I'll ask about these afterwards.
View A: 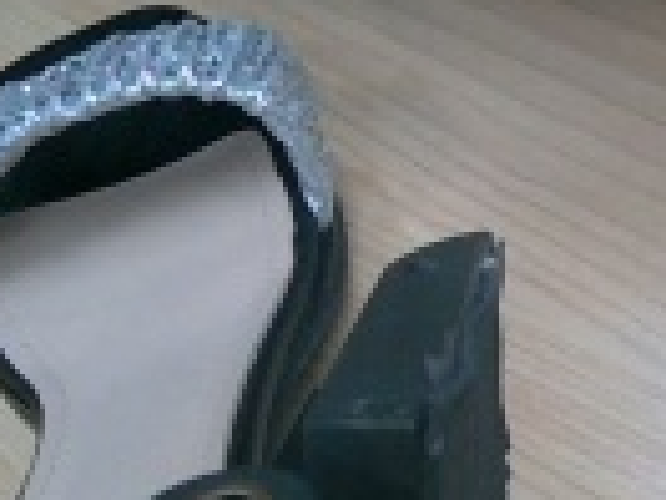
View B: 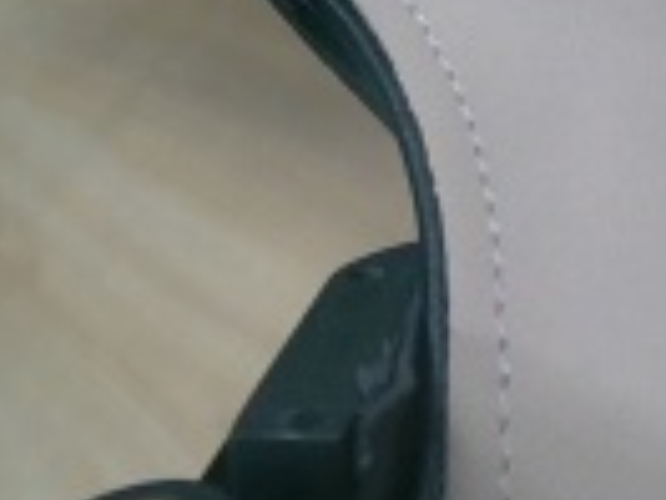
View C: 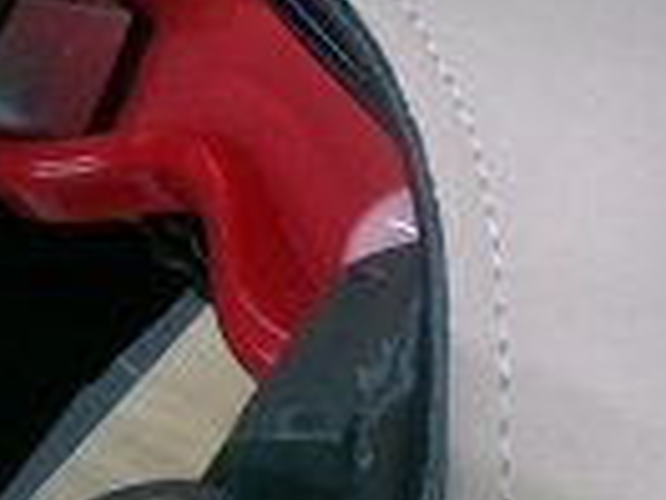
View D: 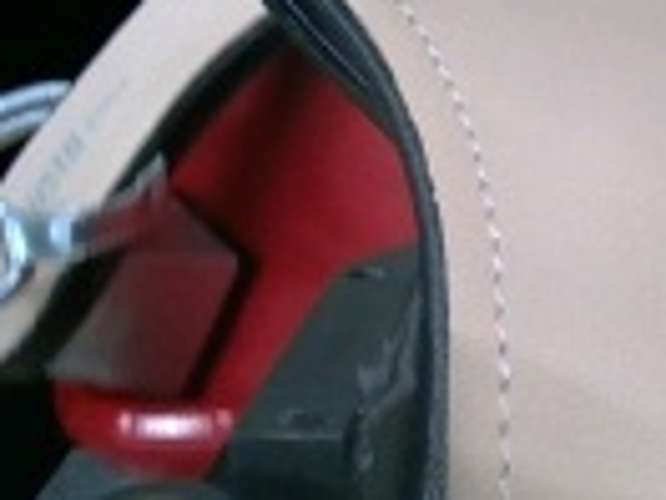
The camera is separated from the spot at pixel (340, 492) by 70 millimetres.
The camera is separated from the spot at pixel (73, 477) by 1571 millimetres.
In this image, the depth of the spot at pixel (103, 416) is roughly 314 millimetres.
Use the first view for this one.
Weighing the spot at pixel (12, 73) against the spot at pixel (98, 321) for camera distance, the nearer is the spot at pixel (98, 321).
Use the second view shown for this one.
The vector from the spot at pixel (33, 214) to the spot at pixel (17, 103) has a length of 76 millimetres.
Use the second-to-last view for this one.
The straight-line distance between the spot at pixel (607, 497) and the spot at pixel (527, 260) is 18 millimetres.
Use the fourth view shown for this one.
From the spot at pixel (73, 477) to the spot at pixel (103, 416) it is 1310 millimetres.
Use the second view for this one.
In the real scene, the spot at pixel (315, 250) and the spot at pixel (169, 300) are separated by 66 millimetres, point to point.
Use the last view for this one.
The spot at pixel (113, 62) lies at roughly 302 millimetres from the camera.
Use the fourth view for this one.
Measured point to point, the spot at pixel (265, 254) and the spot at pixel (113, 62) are 61 millimetres apart.
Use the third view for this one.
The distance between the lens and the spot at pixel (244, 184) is 313 millimetres.
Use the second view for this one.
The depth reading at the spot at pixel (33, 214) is 510 millimetres.
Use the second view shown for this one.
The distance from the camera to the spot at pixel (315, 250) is 393 millimetres.
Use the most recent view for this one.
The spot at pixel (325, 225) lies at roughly 297 millimetres from the camera.
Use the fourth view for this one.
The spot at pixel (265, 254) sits 307 millimetres from the camera.
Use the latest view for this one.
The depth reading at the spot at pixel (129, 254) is 289 millimetres.
